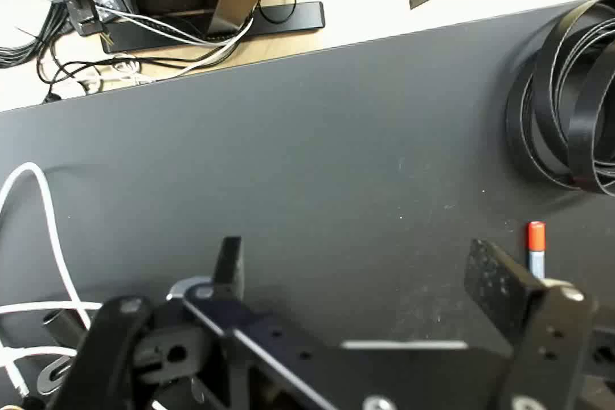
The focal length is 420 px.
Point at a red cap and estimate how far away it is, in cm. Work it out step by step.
Location: (536, 226)
Endpoints: (536, 221), (536, 251)
Apparent size = 251 - 221 = 30 px
True size ≈ 4.1 cm
Distance from the camera = focal length · true size / apparent size = 420 · 4.1 / 30 = 57.4 cm
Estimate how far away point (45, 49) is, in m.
1.320
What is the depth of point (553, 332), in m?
0.093
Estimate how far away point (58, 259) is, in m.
0.426
